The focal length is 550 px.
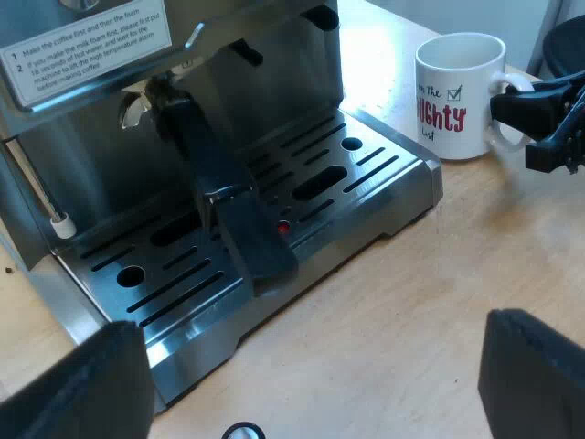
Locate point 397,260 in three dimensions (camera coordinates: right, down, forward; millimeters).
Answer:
(83, 23, 471)

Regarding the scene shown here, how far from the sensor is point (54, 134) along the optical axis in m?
0.347

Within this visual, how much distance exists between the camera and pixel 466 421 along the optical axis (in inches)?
14.86

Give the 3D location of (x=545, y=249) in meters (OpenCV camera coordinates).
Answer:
(0.211, 0.014, 0.480)

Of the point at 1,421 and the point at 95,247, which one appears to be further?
the point at 95,247

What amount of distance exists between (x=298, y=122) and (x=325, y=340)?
204 millimetres

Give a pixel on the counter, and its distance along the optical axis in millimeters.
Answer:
(411, 302), 443 millimeters

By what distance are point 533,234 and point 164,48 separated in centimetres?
36.9

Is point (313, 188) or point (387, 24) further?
point (387, 24)

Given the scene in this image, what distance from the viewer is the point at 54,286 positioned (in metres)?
0.387

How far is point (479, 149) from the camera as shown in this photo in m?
0.541

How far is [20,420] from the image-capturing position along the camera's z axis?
0.259 feet

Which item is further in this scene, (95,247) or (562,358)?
(95,247)

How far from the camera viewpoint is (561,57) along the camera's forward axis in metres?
1.052

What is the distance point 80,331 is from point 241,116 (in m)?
0.209

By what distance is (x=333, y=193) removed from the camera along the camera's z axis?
1.460ft

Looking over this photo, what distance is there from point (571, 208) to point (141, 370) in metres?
0.489

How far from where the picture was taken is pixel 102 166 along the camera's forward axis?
1.270 feet
